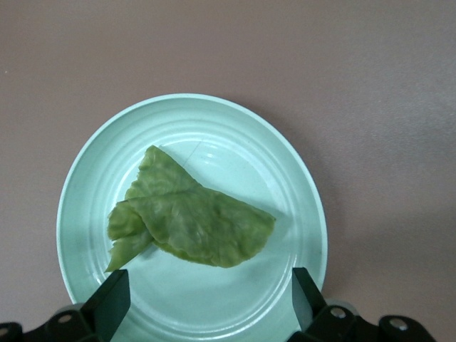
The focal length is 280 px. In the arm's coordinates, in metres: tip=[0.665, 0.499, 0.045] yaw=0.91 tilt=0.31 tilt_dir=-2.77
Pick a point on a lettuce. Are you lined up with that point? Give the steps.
Lettuce: at (189, 221)
Spot straight below the gripper: (215, 268)
Error right in the image ≈ -0.016 m
Error up in the image ≈ 0.029 m
Image right, in the arm's axes = (cos(yaw), sin(yaw)) = (cos(0.91), sin(0.91)) = (0.614, 0.790)
Image up, in the arm's axes = (-sin(yaw), cos(yaw)) = (-0.790, 0.614)
Move = error right · image right + error up · image up = -0.016 · (0.614, 0.790) + 0.029 · (-0.790, 0.614) = (-0.033, 0.005) m
Goal = tip + move = (0.665, 0.499) + (-0.033, 0.005) = (0.632, 0.504) m
Distance to move = √((-0.033)² + 0.005²) = 0.033 m
Lined up (within 0.02 m)? 0.033 ≥ 0.02, so no
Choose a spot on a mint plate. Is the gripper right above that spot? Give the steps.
Mint plate: at (298, 186)
Spot straight below the gripper: (215, 268)
Error right in the image ≈ 0.051 m
Error up in the image ≈ 0.050 m
Image right, in the arm's axes = (cos(yaw), sin(yaw)) = (cos(0.91), sin(0.91)) = (0.614, 0.790)
Image up, in the arm's axes = (-sin(yaw), cos(yaw)) = (-0.790, 0.614)
Move = error right · image right + error up · image up = 0.051 · (0.614, 0.790) + 0.050 · (-0.790, 0.614) = (-0.008, 0.071) m
Goal = tip + move = (0.665, 0.499) + (-0.008, 0.071) = (0.657, 0.570) m
Distance to move = √((-0.008)² + 0.071²) = 0.071 m
Lined up (within 0.02 m)? 0.071 ≥ 0.02, so no
